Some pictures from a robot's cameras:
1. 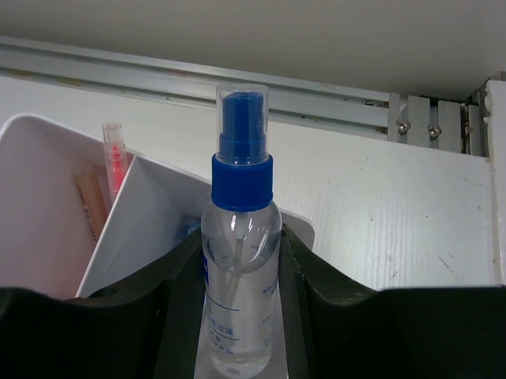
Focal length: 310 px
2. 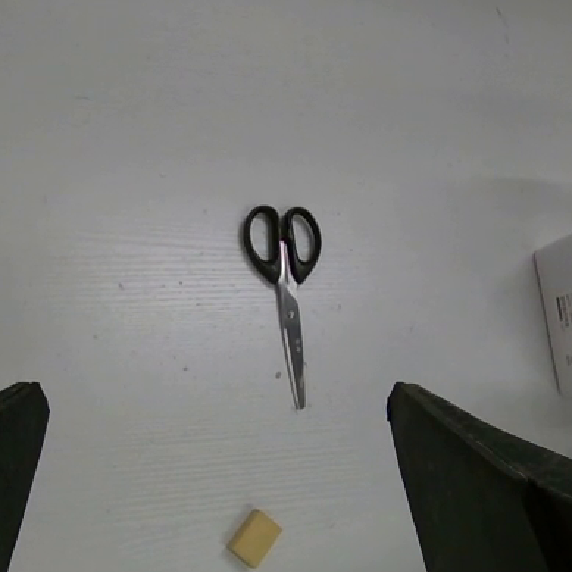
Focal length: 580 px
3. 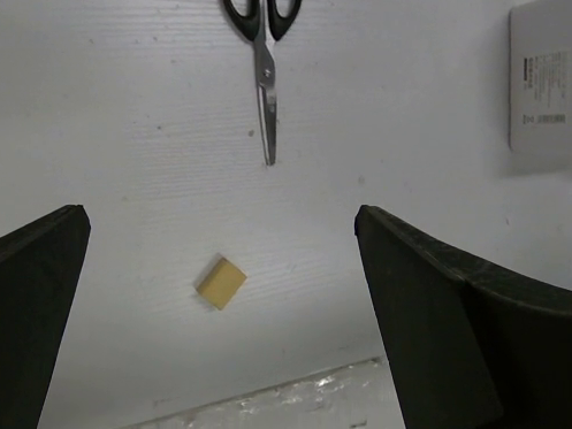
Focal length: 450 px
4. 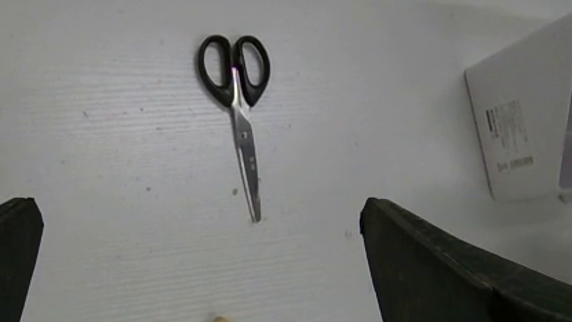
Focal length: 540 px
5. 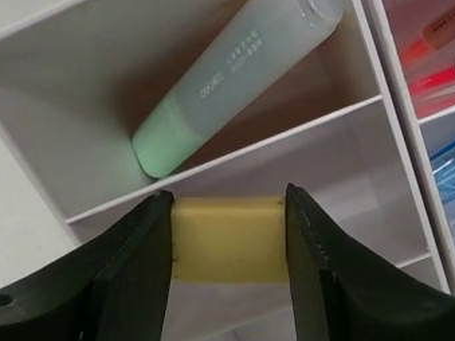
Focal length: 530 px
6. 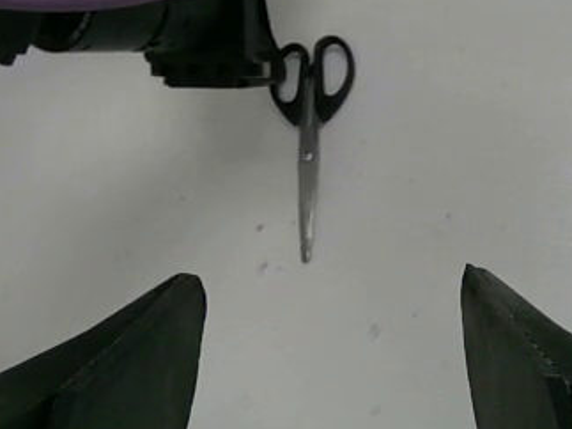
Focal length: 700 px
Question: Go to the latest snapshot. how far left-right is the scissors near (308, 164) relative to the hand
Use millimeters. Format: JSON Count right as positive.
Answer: {"right_mm": -25}

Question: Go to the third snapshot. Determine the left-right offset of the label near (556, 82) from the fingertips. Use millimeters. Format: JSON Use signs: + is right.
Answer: {"right_mm": 286}

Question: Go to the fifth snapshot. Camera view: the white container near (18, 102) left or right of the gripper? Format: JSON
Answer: {"result": "left"}

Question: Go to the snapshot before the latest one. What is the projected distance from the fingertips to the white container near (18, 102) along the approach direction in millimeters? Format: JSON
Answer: {"result_mm": 17}

